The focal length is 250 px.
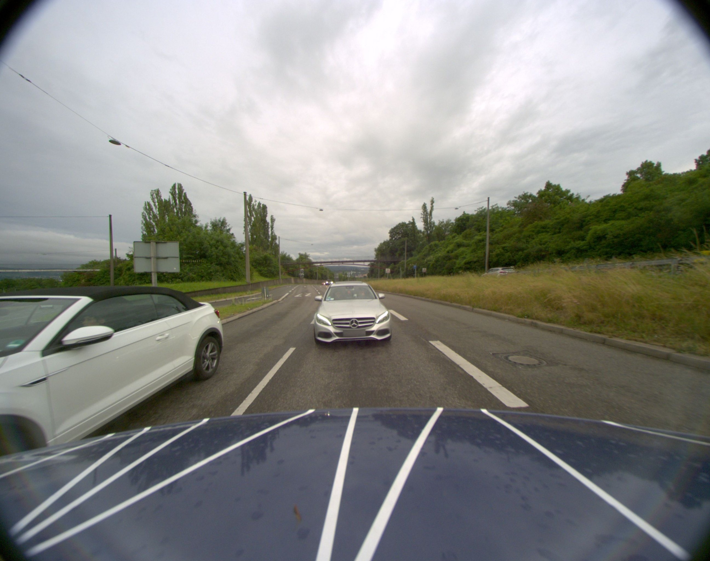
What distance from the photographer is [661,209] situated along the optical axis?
1834 cm

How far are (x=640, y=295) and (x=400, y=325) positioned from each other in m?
5.73

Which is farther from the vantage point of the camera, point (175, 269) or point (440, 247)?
point (440, 247)

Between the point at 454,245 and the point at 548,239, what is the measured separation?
75.0ft

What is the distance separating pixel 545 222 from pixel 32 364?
40.1 meters

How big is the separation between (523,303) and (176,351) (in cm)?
970

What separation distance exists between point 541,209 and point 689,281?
122 ft

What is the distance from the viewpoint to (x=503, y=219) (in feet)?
160

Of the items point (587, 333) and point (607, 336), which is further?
point (587, 333)

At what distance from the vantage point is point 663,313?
17.5ft

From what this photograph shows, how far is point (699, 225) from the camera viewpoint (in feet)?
53.8

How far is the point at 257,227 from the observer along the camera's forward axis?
72.1m

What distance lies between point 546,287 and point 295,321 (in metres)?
9.17

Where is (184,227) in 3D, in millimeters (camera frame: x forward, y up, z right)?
(33448, 7519, -23055)

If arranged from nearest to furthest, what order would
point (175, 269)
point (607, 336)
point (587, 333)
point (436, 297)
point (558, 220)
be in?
point (607, 336) → point (587, 333) → point (175, 269) → point (436, 297) → point (558, 220)

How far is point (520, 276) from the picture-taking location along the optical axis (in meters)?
12.7

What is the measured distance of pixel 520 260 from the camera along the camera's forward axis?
31.0 meters

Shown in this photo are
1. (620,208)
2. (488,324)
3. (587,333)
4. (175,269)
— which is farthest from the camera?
(620,208)

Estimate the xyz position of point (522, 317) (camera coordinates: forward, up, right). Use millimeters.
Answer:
(8023, -1097, 5350)

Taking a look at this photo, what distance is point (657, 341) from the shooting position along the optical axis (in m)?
4.78

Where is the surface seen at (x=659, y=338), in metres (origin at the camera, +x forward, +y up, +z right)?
(4.87, -1.08, 5.93)

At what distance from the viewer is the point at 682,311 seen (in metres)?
5.12

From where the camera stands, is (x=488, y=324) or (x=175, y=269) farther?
(x=175, y=269)
